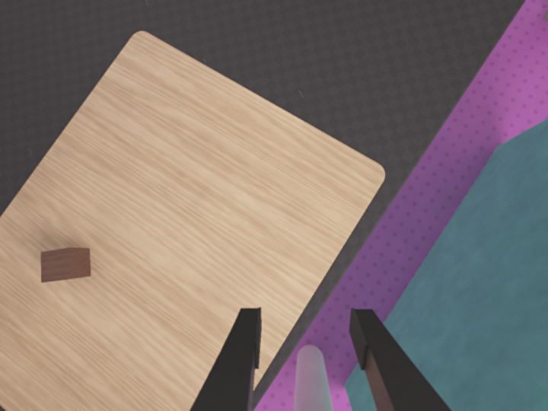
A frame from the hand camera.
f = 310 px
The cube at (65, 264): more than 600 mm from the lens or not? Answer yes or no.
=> no
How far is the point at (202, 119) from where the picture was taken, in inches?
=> Somewhere near 11.0 in.
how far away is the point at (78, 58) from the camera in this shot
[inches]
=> Its depth is about 11.9 in.
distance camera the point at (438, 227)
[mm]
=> It's 1089 mm away.
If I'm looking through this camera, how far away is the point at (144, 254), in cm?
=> I'd estimate 26.6 cm.
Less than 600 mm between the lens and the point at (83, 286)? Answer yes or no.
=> yes
